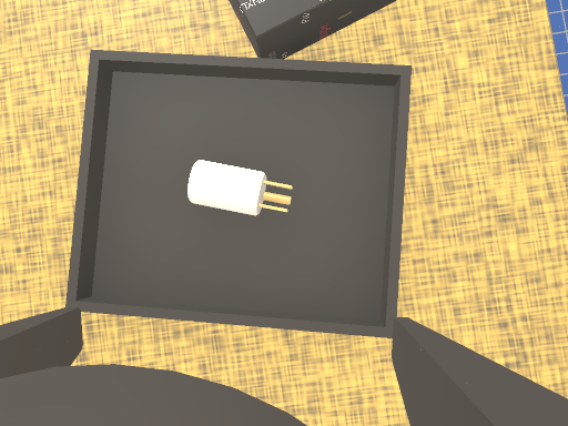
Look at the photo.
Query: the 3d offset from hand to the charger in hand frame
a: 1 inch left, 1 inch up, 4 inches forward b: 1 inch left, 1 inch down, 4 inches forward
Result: a: 1 inch left, 1 inch up, 4 inches forward
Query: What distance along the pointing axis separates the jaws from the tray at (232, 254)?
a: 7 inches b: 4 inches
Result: b: 4 inches
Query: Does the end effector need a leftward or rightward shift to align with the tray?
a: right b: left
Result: b: left
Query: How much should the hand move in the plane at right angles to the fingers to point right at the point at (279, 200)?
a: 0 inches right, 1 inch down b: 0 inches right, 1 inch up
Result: b: 0 inches right, 1 inch up
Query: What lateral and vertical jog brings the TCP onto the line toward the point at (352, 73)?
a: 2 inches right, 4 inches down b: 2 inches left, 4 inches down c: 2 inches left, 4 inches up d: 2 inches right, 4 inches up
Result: d: 2 inches right, 4 inches up
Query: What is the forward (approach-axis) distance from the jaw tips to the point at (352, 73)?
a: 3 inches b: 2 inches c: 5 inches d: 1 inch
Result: c: 5 inches
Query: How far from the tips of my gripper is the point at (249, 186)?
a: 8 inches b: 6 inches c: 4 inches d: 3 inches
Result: c: 4 inches
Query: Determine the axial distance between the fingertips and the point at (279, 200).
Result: 4 inches
